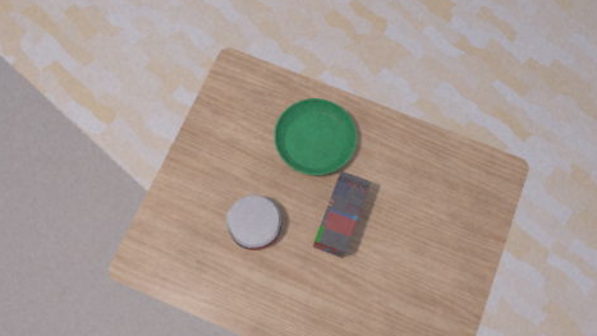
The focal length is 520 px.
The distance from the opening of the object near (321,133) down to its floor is 0.8 inches.
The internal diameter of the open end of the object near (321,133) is 5.1 inches.
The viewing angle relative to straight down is 20 degrees.
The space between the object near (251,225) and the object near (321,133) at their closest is 2.5 inches.
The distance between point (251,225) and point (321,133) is 7.9 inches.
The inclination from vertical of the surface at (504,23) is 90 degrees.
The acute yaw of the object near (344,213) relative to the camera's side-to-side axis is 69 degrees.
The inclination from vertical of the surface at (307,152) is 90 degrees.
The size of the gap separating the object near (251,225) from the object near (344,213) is 2.2 inches.
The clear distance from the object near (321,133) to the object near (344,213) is 0.4 inches.
